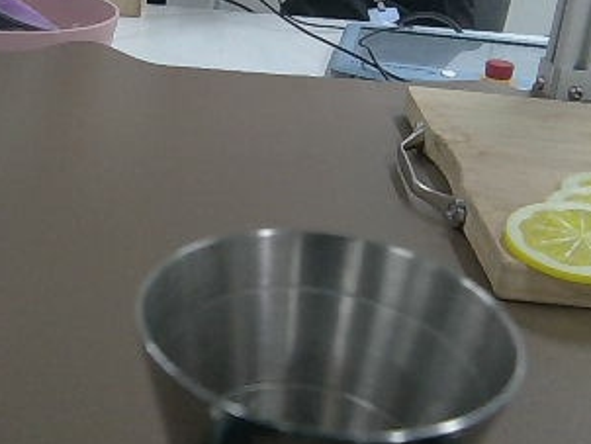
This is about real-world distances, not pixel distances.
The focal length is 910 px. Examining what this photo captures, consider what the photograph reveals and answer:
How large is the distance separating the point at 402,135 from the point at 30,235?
0.809 feet

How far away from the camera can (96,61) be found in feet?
1.97

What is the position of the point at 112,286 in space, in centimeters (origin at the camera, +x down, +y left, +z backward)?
(2.5, 7.0, -34.7)

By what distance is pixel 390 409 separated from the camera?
13.5cm

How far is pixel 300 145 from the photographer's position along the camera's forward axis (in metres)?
0.51

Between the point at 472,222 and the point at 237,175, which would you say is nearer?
the point at 472,222

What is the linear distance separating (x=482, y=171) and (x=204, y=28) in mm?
792

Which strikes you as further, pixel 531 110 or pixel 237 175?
pixel 531 110

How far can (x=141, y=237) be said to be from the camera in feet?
1.27

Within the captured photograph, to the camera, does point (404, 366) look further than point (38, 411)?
No

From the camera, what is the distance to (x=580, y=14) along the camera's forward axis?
23.48 inches

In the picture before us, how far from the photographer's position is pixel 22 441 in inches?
10.36

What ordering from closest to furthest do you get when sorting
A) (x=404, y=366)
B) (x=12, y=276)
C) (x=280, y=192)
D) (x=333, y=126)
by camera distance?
1. (x=404, y=366)
2. (x=12, y=276)
3. (x=280, y=192)
4. (x=333, y=126)

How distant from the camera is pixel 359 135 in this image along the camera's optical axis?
53.5 centimetres

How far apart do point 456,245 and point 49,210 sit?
7.17 inches

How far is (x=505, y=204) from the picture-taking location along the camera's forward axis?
41.5 cm

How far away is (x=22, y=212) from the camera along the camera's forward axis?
0.40 metres

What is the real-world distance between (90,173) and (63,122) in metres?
0.07

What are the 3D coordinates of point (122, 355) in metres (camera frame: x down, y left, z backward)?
(0.045, 0.058, -0.307)

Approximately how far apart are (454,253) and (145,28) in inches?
32.60

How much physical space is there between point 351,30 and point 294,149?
2.108 ft

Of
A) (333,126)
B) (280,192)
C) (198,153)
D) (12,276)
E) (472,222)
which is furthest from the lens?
(333,126)

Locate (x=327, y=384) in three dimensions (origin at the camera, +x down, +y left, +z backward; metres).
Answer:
(0.024, -0.005, -0.138)
